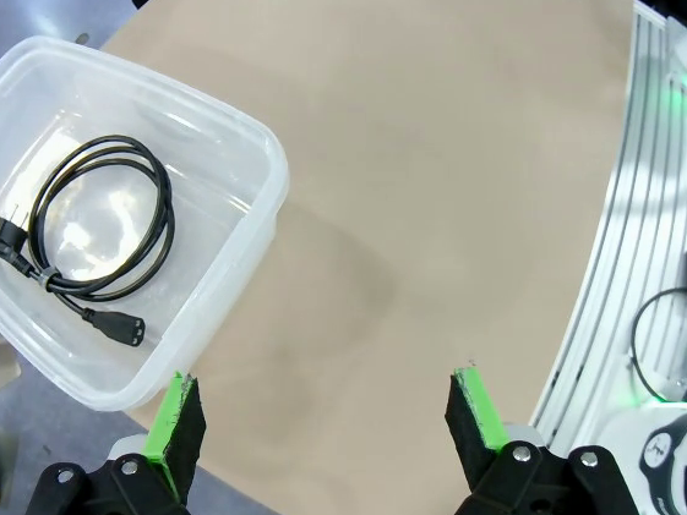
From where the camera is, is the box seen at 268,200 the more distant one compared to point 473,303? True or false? False.
